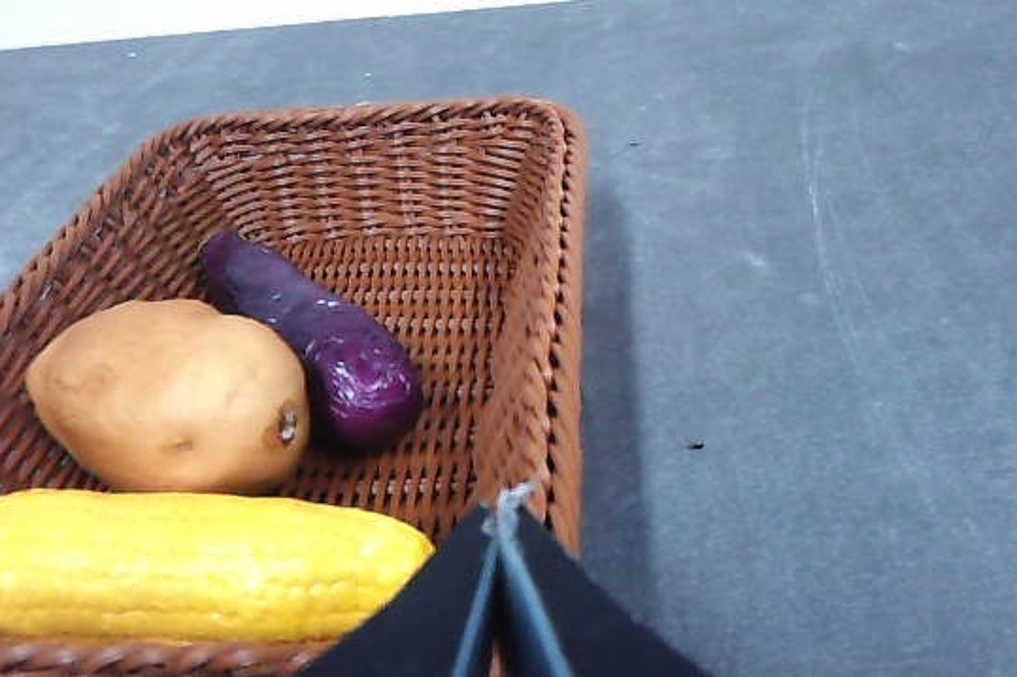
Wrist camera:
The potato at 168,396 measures 8 centimetres across.
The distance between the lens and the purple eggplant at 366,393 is 26 centimetres.
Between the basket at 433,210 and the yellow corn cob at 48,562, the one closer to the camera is the yellow corn cob.
